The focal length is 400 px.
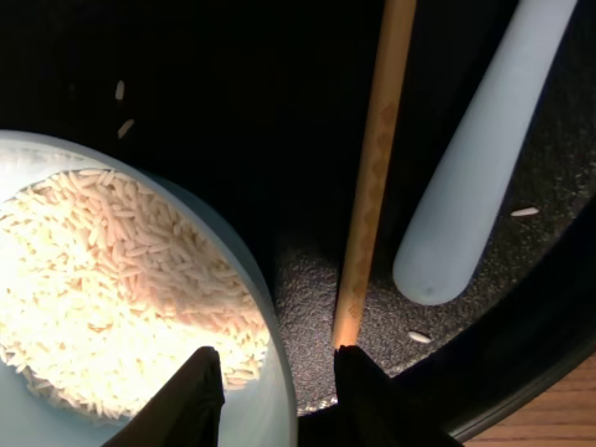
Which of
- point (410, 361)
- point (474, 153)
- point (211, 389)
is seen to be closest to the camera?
point (211, 389)

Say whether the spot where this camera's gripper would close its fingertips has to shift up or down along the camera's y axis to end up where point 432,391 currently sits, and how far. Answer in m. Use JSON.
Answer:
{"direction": "down", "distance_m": 0.018}

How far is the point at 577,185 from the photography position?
0.370 ft

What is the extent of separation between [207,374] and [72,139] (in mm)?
86

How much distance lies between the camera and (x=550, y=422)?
13.6 centimetres

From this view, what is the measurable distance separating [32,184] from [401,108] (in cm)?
10.5

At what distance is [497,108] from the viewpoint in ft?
0.34

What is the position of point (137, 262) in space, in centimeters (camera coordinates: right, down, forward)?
(-4.5, 1.1, 11.1)

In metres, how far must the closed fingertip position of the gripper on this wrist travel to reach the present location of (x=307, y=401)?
0.05

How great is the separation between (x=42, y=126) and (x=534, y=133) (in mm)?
142

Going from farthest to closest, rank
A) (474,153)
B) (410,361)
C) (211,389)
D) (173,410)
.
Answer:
(410,361), (474,153), (211,389), (173,410)

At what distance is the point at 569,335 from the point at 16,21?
0.18m

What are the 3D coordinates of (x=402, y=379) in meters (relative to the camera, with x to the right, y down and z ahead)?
(0.034, 0.050, 0.131)

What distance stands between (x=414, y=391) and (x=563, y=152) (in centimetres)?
8.2

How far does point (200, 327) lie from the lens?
11.8 centimetres

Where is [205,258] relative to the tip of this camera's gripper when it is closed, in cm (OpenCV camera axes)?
(-2.0, -2.4, 1.5)

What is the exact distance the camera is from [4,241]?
11.6cm

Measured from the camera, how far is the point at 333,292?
4.95 inches

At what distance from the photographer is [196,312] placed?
0.381ft

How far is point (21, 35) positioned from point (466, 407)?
6.69 inches

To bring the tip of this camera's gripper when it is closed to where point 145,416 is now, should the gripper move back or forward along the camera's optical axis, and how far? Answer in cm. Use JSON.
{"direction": "back", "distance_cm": 3.4}

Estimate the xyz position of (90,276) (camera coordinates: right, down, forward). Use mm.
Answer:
(-60, 15, 113)

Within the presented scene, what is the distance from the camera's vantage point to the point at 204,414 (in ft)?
0.25

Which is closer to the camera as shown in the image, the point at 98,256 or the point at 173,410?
the point at 173,410

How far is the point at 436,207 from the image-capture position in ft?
0.36

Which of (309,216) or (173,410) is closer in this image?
(173,410)

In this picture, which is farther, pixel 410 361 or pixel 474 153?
pixel 410 361
